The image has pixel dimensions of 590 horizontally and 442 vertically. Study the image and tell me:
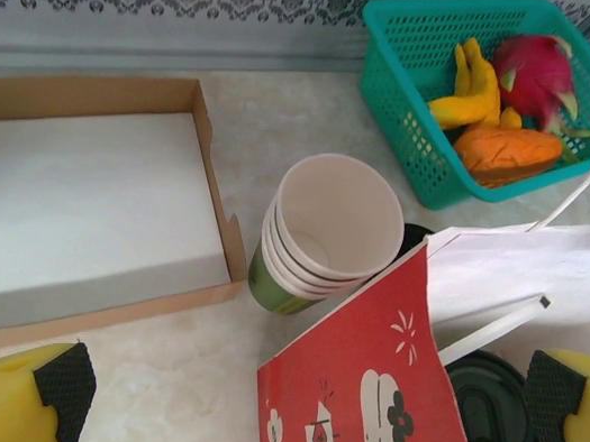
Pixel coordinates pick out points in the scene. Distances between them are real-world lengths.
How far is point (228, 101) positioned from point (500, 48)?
1.276 feet

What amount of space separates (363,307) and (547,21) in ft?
2.028

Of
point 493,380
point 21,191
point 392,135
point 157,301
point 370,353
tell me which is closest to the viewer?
point 370,353

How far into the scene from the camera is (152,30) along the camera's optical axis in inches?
19.27

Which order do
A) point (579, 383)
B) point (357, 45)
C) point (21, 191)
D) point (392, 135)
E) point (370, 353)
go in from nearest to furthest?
point (579, 383)
point (370, 353)
point (21, 191)
point (392, 135)
point (357, 45)

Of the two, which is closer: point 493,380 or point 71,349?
point 71,349

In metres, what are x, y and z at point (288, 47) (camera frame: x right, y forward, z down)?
(-0.008, 0.566, -0.225)

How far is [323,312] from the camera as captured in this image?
1.382 feet

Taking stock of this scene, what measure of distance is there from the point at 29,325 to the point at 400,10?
1.567 feet

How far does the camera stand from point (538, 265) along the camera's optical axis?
225 millimetres

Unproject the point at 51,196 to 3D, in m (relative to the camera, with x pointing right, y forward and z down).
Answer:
(-0.209, 0.381, -0.021)

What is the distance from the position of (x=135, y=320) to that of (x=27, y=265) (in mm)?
94

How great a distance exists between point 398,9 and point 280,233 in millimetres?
357

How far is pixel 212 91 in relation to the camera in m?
0.495

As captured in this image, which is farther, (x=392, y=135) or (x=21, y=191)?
(x=392, y=135)

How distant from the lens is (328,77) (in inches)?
22.05

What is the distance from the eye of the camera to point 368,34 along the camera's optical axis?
0.585 meters

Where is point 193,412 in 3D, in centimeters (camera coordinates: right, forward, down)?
(-7.9, 35.3, 15.1)

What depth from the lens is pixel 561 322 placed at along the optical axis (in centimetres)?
32.1

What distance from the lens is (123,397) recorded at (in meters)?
0.343

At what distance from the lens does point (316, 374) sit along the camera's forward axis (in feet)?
0.829

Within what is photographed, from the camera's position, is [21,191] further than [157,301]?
Yes

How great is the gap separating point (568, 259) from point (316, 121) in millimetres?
349
